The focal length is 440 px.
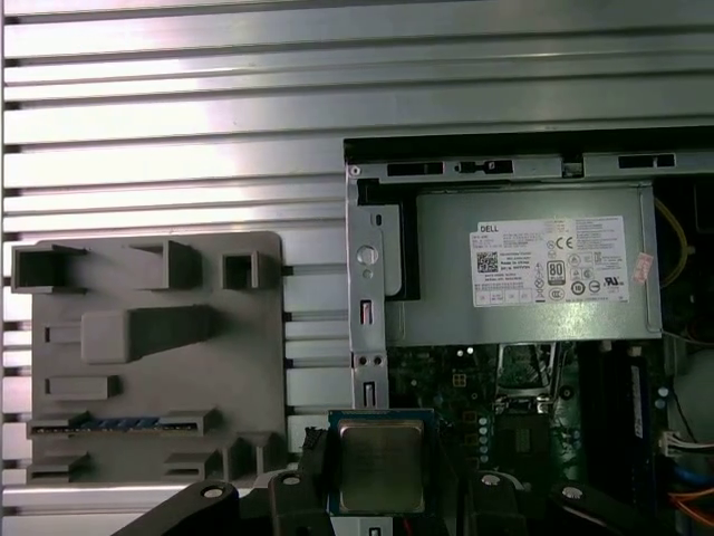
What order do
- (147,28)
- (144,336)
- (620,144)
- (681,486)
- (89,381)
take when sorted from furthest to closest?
(147,28), (89,381), (681,486), (144,336), (620,144)

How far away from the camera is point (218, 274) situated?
0.378 meters

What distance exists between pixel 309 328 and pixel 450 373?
123mm

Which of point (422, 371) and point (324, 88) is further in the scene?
point (324, 88)

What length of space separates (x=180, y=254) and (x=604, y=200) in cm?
30.3

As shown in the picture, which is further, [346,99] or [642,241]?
[346,99]

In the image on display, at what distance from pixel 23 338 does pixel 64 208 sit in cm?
12.1

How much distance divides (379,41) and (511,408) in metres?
0.333

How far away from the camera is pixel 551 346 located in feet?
1.160

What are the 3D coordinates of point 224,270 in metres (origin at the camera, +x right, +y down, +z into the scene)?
(-0.102, -0.002, 0.340)

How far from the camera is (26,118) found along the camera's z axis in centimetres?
39.7

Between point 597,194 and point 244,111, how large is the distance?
0.979 feet

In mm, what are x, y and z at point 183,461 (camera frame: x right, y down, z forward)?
(-139, 150, 349)

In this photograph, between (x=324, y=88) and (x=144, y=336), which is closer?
(x=144, y=336)

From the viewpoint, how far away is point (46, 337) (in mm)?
367

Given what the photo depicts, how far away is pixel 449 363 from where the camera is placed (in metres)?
0.356

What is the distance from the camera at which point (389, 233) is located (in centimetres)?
21.0

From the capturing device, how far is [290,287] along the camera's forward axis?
0.382 meters

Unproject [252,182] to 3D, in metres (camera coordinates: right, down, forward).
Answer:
(-0.092, -0.080, 0.388)

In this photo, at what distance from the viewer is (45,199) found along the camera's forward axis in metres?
0.393

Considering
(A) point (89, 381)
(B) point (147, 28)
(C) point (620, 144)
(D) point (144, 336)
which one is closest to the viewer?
(C) point (620, 144)

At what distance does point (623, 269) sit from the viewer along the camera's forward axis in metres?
0.218

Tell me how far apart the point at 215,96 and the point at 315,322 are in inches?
8.66
